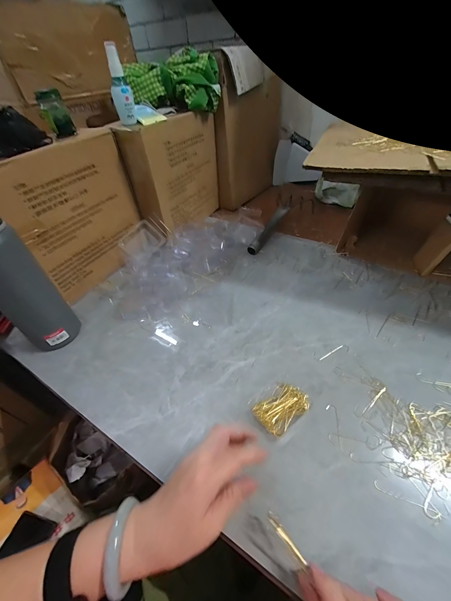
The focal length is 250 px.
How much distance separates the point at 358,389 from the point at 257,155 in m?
0.80

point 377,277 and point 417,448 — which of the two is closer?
point 417,448

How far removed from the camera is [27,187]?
408 mm

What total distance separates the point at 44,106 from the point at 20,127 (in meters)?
0.09

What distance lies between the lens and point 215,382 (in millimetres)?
387

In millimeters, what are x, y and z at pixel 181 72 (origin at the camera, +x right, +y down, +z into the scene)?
(-99, -514, 565)

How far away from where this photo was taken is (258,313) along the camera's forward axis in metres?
0.48

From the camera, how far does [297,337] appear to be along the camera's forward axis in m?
0.44

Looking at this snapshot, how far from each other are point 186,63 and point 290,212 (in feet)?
1.45

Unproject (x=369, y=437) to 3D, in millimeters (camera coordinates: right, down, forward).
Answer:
(184, 175, 319)

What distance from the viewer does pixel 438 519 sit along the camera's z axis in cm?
26.2

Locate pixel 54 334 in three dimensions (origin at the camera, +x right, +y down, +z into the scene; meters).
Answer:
(-0.299, 0.059, 0.436)

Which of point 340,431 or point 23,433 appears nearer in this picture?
point 340,431

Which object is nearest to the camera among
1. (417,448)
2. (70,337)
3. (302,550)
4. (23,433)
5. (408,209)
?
(302,550)

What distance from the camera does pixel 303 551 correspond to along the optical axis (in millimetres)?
251

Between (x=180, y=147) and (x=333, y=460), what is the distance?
0.68 metres

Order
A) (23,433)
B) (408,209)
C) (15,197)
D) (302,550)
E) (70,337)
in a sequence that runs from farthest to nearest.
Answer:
(408,209)
(23,433)
(70,337)
(15,197)
(302,550)

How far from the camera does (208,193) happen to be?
29.88 inches

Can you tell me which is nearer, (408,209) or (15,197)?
(15,197)

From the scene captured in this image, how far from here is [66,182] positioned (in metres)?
0.46

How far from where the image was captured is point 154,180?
0.56m

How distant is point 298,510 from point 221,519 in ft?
0.32

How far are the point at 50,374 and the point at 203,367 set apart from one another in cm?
25.6
